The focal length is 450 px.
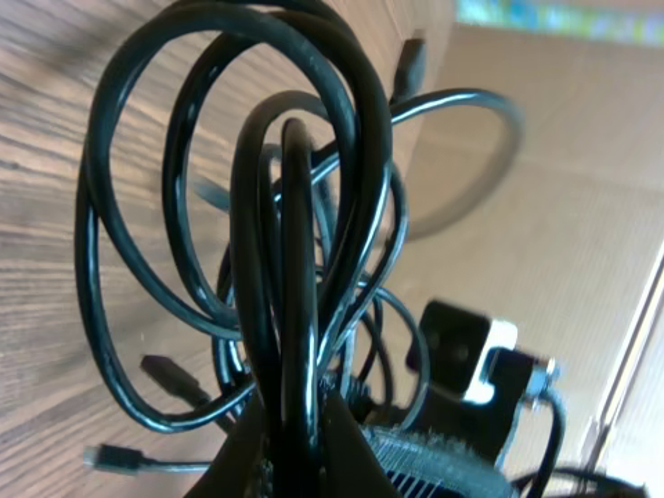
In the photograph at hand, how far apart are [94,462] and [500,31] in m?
0.859

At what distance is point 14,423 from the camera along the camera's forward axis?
21.4 centimetres

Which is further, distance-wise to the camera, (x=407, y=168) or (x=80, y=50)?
(x=407, y=168)

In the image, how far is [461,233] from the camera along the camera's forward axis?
2.679 feet

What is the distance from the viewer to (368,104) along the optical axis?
86 millimetres

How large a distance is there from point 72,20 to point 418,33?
558 mm

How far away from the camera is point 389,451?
0.152 metres

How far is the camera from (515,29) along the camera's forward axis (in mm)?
790

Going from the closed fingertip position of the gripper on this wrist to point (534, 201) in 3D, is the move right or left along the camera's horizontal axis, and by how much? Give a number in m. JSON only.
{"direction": "right", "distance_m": 0.347}

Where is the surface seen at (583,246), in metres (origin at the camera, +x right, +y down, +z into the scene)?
(0.407, -0.003, 0.752)

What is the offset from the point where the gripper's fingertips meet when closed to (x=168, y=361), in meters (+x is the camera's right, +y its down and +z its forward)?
(-0.110, 0.046, 0.216)

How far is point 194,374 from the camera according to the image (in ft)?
1.177

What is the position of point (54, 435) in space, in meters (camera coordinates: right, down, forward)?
(-0.156, 0.104, 0.241)

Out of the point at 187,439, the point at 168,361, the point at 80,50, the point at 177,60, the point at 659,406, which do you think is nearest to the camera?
the point at 80,50

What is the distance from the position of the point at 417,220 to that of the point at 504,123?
0.222 metres

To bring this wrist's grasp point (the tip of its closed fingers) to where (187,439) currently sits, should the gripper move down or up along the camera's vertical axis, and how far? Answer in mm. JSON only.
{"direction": "down", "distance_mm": 131}

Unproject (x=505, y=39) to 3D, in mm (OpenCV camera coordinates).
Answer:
(301, -364, 796)

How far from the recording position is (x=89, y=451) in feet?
0.840

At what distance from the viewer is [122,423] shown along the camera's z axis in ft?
0.963

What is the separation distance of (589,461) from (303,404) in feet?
2.803

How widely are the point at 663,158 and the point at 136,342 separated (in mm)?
797

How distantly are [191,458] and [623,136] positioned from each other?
2.535ft

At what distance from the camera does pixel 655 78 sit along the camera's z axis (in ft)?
2.371

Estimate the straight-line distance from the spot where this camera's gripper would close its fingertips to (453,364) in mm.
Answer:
144

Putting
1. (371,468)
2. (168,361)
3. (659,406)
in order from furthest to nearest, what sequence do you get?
(659,406), (168,361), (371,468)

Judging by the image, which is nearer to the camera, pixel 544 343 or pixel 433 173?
pixel 544 343

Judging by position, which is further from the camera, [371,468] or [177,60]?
[177,60]
